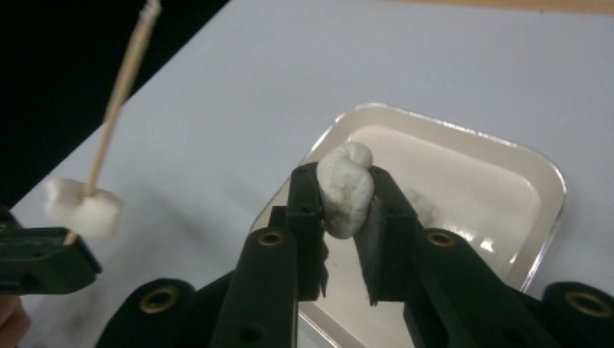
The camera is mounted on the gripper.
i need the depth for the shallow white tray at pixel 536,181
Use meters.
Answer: The depth is 0.178 meters.
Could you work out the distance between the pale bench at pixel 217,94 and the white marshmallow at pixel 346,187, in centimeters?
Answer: The distance is about 30.0 centimeters.
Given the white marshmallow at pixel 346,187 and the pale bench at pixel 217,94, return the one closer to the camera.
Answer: The white marshmallow is closest.
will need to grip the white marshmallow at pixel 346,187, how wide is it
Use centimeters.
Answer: That'd be about 1.5 centimeters.
